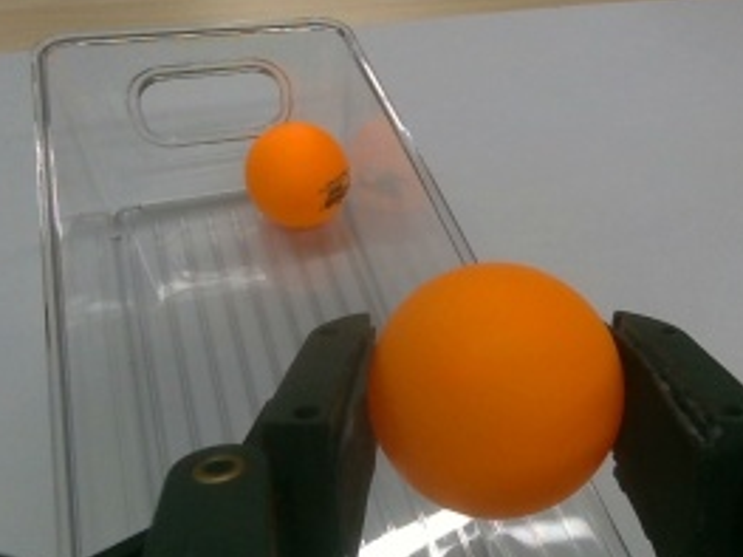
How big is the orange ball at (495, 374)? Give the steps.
Actual size: about 3.3 cm
Edge pixels: (495, 264), (495, 518)
Size in pixels = 518 - 264 = 254 px
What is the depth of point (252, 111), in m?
0.29
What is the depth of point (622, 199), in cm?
29.4
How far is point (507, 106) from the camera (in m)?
0.32
